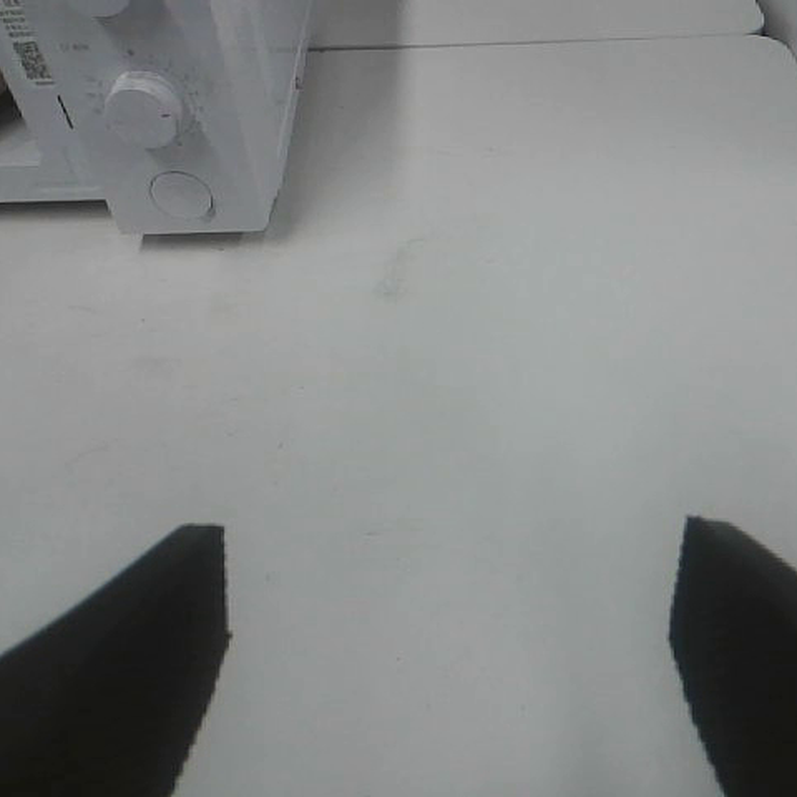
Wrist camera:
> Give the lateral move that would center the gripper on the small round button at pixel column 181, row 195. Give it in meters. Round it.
0.15 meters to the left.
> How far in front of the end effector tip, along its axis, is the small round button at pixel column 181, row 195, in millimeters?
Around 399 millimeters.
